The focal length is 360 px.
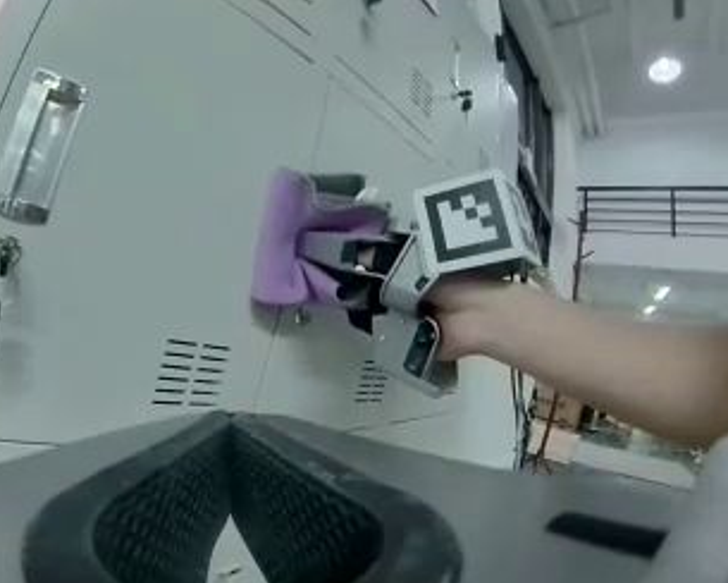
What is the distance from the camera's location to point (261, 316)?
34.1 cm

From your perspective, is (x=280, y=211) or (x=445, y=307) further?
(x=280, y=211)

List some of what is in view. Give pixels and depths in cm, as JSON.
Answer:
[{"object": "cloth", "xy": [292, 237], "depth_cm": 34.1}]

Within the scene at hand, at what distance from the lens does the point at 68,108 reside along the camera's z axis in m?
0.168

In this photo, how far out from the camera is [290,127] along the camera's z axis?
33.8 centimetres

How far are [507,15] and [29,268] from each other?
5.073 meters

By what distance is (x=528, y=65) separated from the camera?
14.286ft

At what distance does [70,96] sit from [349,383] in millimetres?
441

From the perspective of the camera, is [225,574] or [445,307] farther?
[225,574]

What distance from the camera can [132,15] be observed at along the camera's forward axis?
0.623 ft

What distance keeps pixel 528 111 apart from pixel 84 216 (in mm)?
5110

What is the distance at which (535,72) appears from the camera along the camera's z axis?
4438 mm

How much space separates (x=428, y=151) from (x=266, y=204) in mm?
352

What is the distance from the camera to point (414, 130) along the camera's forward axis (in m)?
0.540

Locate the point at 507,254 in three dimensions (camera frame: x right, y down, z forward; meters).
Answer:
(0.095, -0.023, 0.250)

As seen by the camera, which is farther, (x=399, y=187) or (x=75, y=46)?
(x=399, y=187)

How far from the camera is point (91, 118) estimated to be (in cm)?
18.3

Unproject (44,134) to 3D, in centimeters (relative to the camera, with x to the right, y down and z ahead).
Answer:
(-20.3, -10.4, 15.8)
